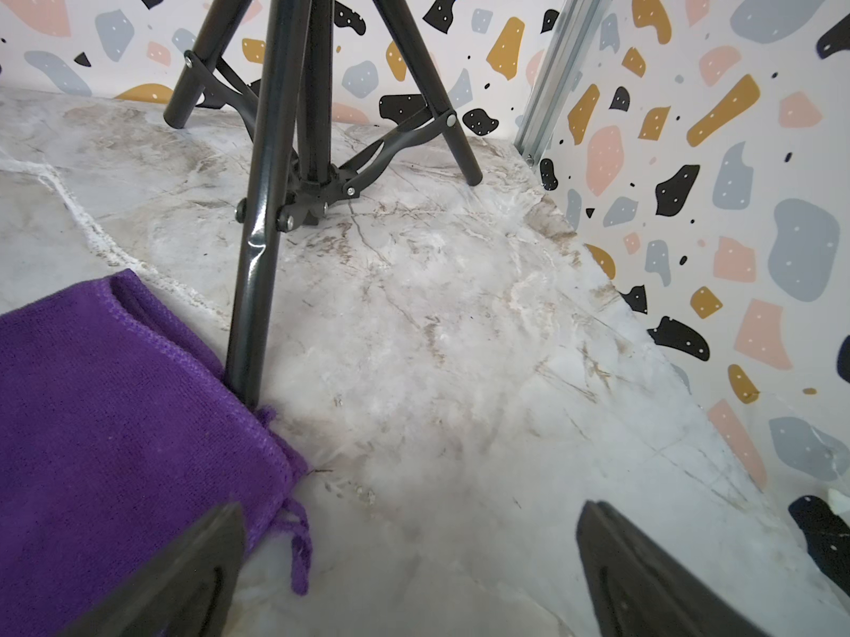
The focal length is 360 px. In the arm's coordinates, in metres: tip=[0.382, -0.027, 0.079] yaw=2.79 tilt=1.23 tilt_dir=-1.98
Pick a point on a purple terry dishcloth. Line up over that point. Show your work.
Purple terry dishcloth: at (48, 441)
Spot straight below the gripper: (387, 572)
Gap right in the picture ≈ -0.137 m
Gap up in the picture ≈ 0.033 m
Picture right, in the arm's axes = (cos(yaw), sin(yaw)) = (cos(2.79), sin(2.79)) = (-0.939, 0.344)
Picture up, in the arm's axes = (-sin(yaw), cos(yaw)) = (-0.344, -0.939)
Move = gap right × picture right + gap up × picture up = -0.137 × (-0.939, 0.344) + 0.033 × (-0.344, -0.939) = (0.117, -0.078) m
Goal = tip + move = (0.382, -0.027) + (0.117, -0.078) = (0.499, -0.105) m
Length of the move = √(0.117² + (-0.078)²) = 0.141 m
Already lined up (within 0.02 m)? 0.141 ≥ 0.02, so no
